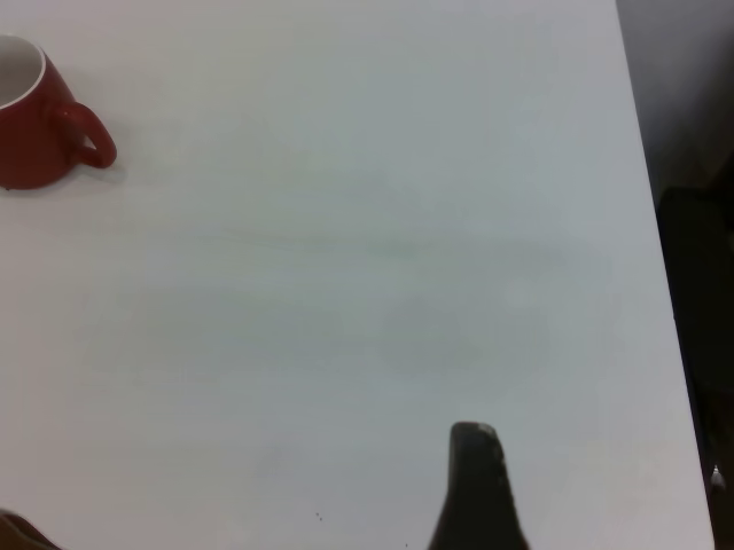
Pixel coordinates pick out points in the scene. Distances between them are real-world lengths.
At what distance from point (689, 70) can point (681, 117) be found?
0.09 meters

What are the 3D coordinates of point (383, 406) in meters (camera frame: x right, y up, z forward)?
(0.016, -0.086, 0.478)

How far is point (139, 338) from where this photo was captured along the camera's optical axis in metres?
0.50

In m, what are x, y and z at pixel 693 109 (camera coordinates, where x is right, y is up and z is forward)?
(0.462, 0.239, 0.979)

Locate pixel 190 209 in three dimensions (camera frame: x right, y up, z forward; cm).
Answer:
(-13.3, 5.7, 54.9)

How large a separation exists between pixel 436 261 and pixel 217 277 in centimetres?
16.6

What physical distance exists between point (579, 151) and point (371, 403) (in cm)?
28.4

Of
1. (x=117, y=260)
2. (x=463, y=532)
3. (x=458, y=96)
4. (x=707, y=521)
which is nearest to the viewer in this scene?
(x=463, y=532)

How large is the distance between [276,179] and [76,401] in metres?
0.23

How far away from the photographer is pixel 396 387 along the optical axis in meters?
0.48

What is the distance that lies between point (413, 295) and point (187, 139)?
0.762 ft

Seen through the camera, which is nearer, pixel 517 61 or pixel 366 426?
pixel 366 426

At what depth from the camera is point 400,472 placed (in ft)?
1.50

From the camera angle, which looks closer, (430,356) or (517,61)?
(430,356)

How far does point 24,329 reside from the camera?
19.55 inches

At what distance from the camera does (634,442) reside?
0.47 m

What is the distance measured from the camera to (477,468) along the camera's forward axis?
0.351 feet

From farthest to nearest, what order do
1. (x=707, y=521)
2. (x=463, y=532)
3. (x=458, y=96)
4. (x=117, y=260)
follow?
(x=458, y=96) > (x=117, y=260) > (x=707, y=521) > (x=463, y=532)

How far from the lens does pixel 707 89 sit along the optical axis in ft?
3.11

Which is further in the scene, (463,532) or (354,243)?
(354,243)

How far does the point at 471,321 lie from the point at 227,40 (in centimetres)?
34.4

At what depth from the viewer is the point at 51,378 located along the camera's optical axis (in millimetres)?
480

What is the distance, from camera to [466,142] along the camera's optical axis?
0.59m
